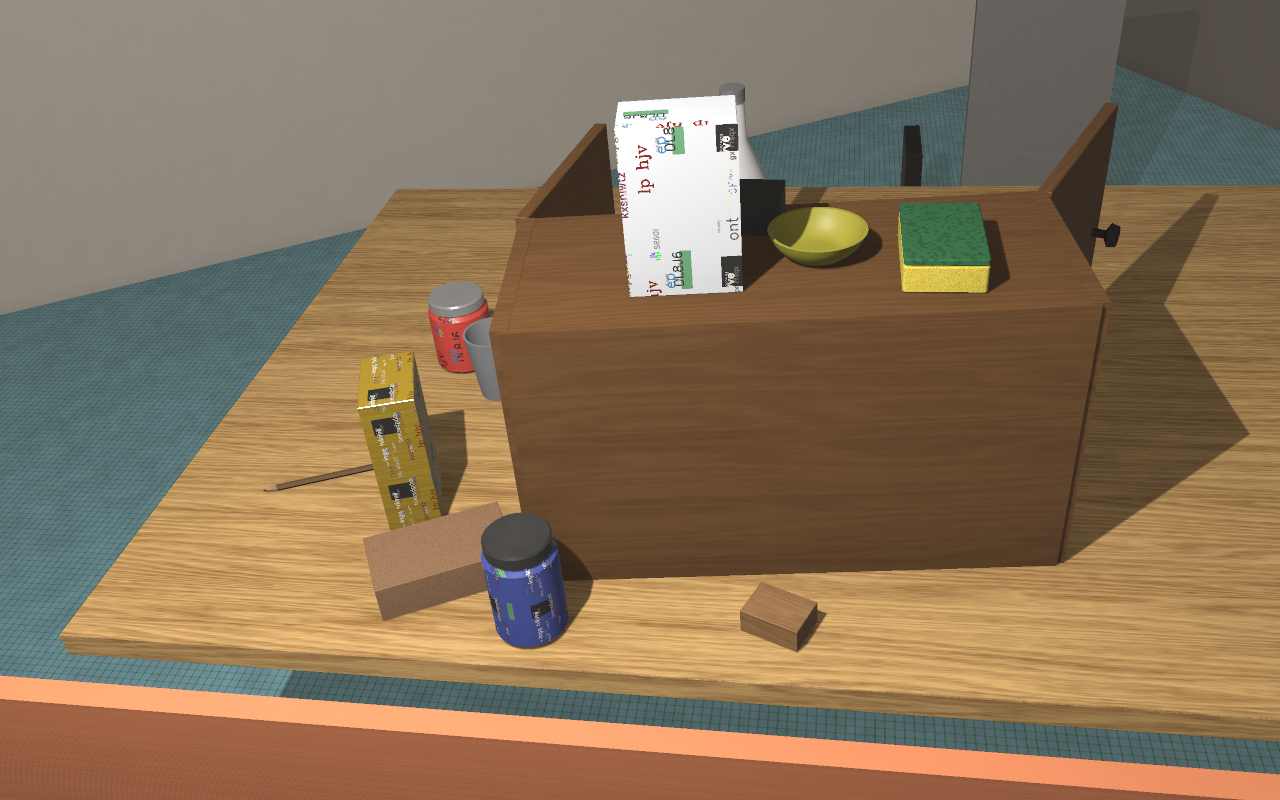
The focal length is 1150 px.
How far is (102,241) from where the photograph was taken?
354.2cm

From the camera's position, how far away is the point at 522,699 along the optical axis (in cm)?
213.6

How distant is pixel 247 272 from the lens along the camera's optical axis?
3645 millimetres

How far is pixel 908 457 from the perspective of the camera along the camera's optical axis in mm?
1022

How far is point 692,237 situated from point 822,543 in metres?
0.325

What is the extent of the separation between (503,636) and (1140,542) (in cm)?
61.6

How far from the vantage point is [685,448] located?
1026mm

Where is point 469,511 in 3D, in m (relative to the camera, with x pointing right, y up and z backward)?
(-0.172, -0.113, -1.161)

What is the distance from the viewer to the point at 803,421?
1.004m

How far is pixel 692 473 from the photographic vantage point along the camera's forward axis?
104.2cm

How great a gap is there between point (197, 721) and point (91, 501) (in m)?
2.189

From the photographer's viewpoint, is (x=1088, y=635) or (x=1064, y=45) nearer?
(x=1088, y=635)

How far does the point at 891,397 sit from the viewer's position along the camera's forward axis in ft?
3.234

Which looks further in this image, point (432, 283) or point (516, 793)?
point (432, 283)

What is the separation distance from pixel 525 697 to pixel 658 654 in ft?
3.842

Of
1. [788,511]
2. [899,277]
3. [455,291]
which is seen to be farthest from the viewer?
[455,291]

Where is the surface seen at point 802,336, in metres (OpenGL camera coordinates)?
(0.135, 0.053, -0.953)
